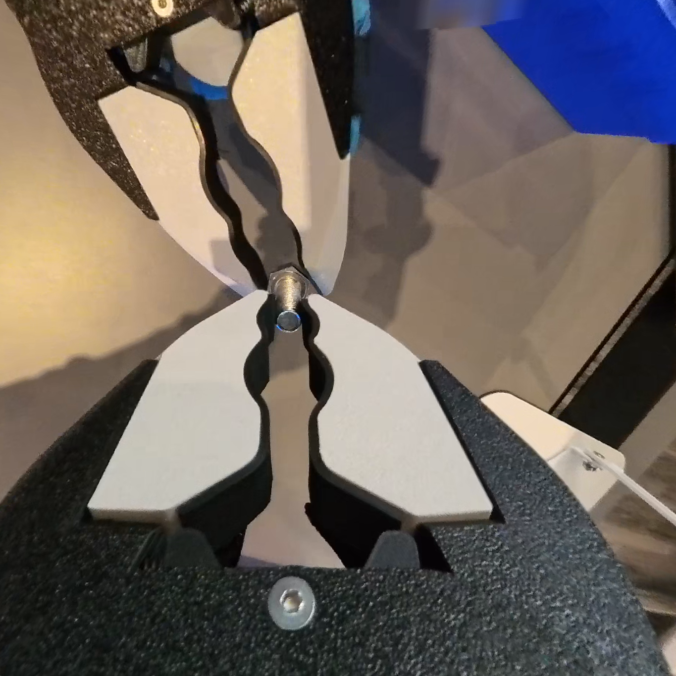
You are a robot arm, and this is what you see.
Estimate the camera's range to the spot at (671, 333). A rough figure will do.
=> 0.39 metres.
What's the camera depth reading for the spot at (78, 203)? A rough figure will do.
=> 0.20 metres.
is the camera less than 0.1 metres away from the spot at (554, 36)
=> No.
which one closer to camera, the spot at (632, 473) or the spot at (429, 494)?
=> The spot at (429, 494).
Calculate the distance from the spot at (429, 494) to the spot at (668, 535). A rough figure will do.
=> 2.89 metres.
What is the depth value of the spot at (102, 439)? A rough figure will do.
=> 0.07 metres.
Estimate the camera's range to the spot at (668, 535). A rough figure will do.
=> 2.26 metres.
